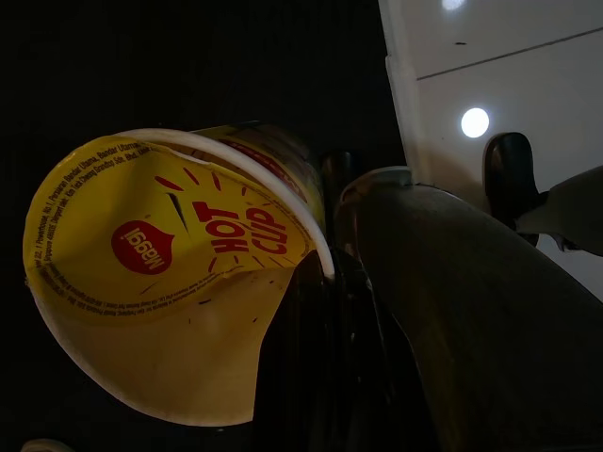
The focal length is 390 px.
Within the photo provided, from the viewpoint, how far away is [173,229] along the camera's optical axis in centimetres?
14.1

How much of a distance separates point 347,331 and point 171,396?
7.4 cm

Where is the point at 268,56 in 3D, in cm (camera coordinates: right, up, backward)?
(-5.2, 24.6, -55.6)

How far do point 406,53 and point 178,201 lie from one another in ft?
1.723

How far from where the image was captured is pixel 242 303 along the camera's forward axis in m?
0.161

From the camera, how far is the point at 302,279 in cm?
8.2

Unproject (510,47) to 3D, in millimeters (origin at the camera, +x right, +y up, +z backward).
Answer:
(297, 257, -552)

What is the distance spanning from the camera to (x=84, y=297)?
0.382ft

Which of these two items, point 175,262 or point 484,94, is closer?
point 175,262

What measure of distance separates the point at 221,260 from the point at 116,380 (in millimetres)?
62

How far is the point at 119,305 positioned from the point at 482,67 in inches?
23.41

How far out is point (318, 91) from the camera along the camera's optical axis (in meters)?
0.568

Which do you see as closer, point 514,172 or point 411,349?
point 411,349

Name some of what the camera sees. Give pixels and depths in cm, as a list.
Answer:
- yellow noodle cup (180, 282): 15.1 cm

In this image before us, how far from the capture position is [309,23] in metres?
0.547

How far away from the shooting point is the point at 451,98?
1.861 feet

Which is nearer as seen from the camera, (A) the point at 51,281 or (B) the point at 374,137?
(A) the point at 51,281

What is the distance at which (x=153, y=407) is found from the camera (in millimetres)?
111
